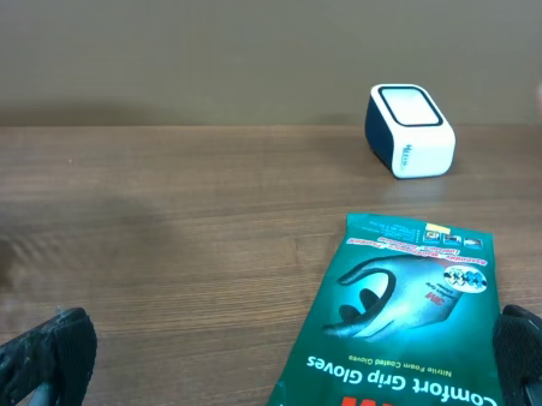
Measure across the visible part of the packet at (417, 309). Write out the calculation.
Physical span ≈ 13.4 cm
Opposite edges: (310, 309), (498, 309)
Apparent span = 498 - 310 = 188 px
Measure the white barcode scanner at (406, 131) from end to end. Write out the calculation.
Physical span ≈ 11.4 cm
Opposite edges: (365, 131), (453, 131)
Apparent span = 453 - 365 = 88 px
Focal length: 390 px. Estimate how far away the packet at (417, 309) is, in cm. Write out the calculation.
Distance from the camera = focal length × physical span / apparent span = 390 × 13.4 / 188 = 27.8 cm
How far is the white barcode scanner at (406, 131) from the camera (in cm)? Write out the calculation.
Distance from the camera = focal length × physical span / apparent span = 390 × 11.4 / 88 = 50.5 cm
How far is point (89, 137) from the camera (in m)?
0.532
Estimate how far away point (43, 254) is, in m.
0.339
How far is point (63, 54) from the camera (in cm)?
51.2
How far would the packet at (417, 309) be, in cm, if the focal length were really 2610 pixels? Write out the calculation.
Distance from the camera = focal length × physical span / apparent span = 2610 × 13.4 / 188 = 186.0 cm
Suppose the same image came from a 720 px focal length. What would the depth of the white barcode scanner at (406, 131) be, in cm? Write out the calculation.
Distance from the camera = focal length × physical span / apparent span = 720 × 11.4 / 88 = 93.3 cm
